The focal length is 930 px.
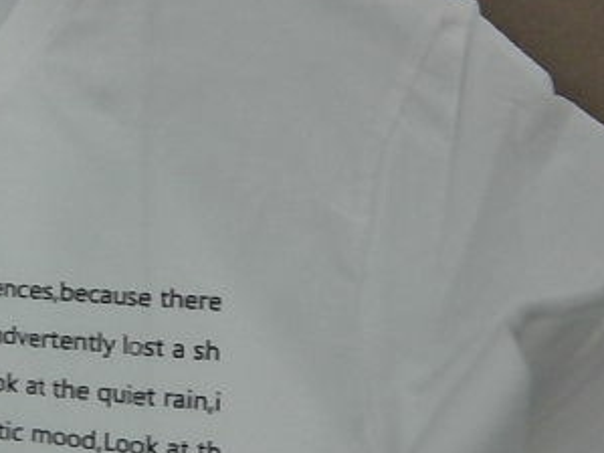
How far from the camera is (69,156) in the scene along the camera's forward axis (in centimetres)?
43.4

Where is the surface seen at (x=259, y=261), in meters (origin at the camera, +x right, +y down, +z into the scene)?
(-0.019, 0.016, 0.420)

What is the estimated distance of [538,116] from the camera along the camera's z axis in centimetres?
41.2

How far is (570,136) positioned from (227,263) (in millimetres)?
155

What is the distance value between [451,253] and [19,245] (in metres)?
0.199

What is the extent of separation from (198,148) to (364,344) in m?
0.115

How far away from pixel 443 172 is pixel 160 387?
0.158m

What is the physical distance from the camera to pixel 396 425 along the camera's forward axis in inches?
16.19

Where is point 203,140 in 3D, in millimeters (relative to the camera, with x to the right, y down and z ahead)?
(-45, -39, 427)

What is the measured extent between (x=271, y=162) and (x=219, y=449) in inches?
5.17

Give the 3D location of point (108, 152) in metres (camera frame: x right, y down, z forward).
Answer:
(-0.091, -0.035, 0.432)

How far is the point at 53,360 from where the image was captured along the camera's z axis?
42.9 cm

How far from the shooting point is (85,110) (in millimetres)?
435

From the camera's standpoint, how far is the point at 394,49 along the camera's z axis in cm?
41.9

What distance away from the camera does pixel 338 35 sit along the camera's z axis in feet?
1.382

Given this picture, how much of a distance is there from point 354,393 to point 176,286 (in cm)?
9.2

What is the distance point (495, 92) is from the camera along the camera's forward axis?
0.414 m

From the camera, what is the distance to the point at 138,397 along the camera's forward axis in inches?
16.69
